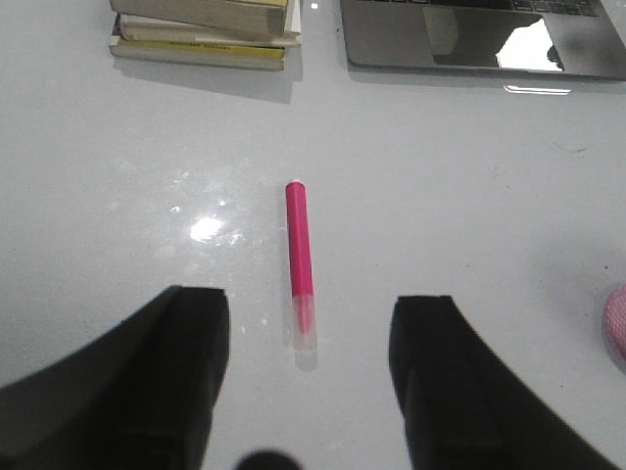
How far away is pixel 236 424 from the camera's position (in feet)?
1.046

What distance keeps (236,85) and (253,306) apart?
0.687 ft

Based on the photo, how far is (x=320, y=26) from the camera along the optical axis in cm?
49.9

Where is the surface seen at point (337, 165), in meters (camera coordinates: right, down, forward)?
(0.021, -0.059, 0.421)

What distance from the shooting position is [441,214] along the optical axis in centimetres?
41.0

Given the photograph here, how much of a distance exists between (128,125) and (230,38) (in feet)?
0.391

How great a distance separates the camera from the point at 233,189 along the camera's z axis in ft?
1.301

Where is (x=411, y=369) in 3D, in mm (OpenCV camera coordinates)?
(18, 25, 95)

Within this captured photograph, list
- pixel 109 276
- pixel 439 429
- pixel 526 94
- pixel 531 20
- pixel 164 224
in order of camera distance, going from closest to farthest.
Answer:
pixel 439 429
pixel 109 276
pixel 164 224
pixel 526 94
pixel 531 20

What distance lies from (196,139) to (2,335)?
0.196m

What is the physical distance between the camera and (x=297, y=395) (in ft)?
1.085

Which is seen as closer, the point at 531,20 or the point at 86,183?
the point at 86,183

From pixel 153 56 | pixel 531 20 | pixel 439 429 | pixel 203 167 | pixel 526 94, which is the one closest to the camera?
pixel 439 429

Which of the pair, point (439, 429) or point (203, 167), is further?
point (203, 167)

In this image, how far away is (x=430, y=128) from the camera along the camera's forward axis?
17.79 inches

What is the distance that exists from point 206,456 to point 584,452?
277 millimetres

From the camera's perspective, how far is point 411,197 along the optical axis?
41.4 centimetres

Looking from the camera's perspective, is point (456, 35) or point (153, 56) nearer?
point (153, 56)

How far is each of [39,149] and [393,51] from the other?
32.4 cm

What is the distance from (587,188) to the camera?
0.441m

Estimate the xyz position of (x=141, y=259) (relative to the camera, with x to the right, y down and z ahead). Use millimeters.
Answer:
(-122, 17, 361)

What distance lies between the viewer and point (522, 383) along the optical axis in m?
0.086

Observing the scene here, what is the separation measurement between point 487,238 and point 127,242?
0.277m
